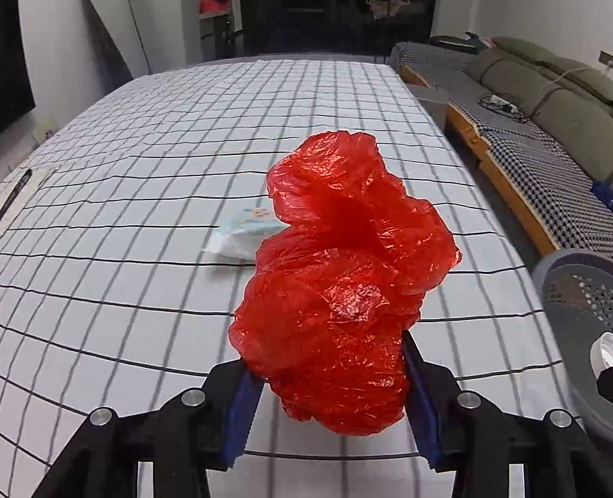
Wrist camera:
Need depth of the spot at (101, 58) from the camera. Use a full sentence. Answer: The distance between the lens and the spot at (101, 58) is 1.57 meters.
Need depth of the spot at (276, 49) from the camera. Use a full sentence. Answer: The distance between the lens and the spot at (276, 49) is 3.13 meters.
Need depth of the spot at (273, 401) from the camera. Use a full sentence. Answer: The distance between the lens and the spot at (273, 401) is 0.17 meters.
